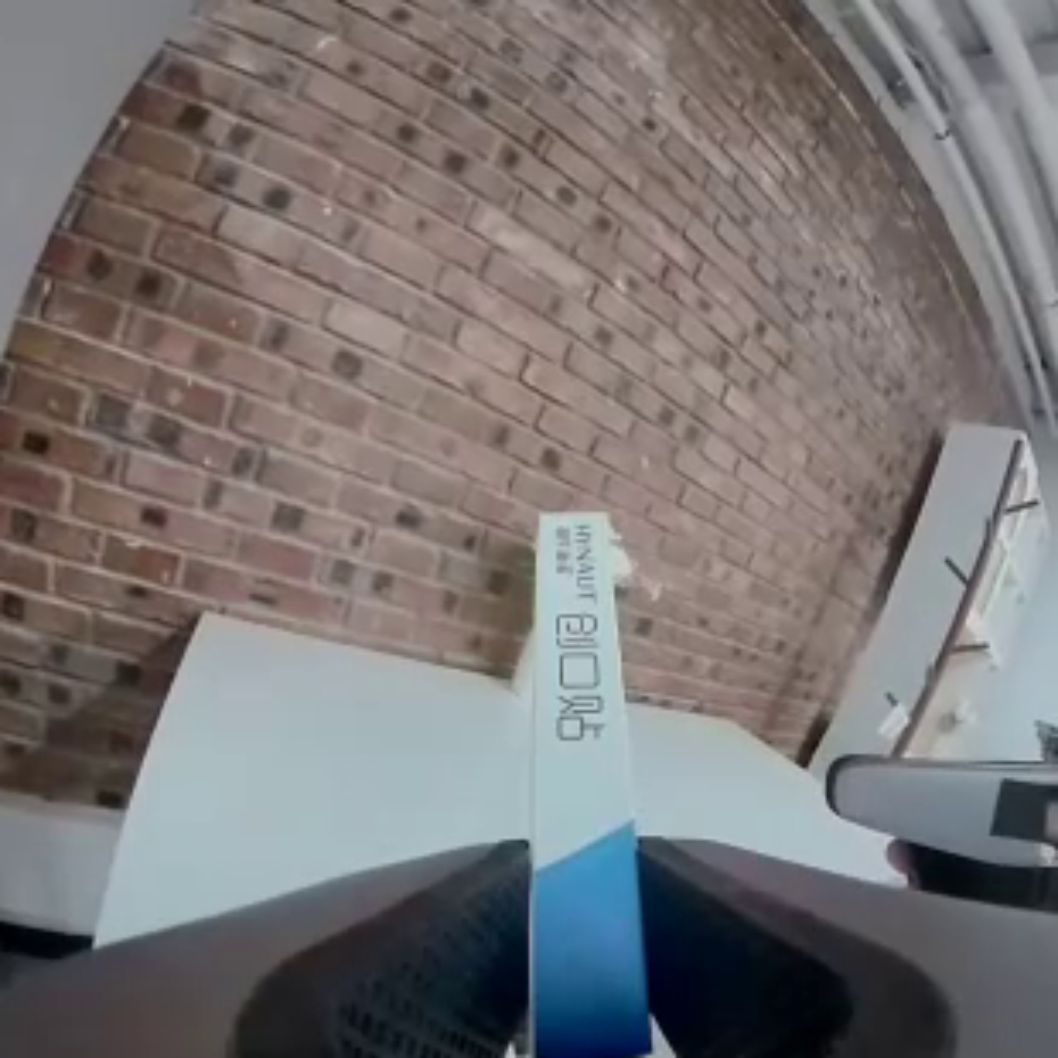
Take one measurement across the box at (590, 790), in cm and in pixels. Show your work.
True span ~ 2.1 cm
Endpoints: (530, 790), (633, 790)
Span in pixels = 633 - 530 = 103 px
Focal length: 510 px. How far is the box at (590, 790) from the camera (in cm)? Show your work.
Distance = focal length * true span / span in pixels = 510 * 2.1 / 103 = 10.4 cm
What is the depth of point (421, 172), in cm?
61.6
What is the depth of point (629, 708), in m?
1.095
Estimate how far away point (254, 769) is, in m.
0.413
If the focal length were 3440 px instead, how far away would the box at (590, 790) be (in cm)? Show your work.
Distance = focal length * true span / span in pixels = 3440 * 2.1 / 103 = 70.1 cm
